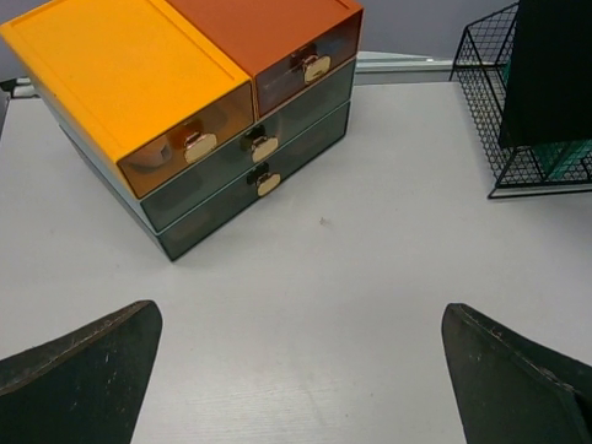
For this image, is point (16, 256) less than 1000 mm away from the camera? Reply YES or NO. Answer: YES
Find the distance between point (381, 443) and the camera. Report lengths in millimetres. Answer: 544 mm
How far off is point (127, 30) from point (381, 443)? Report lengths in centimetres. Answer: 54.9 cm
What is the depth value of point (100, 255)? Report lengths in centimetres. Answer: 66.7 cm
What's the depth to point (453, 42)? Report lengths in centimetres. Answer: 84.1 cm
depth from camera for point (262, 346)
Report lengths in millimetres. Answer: 602 mm
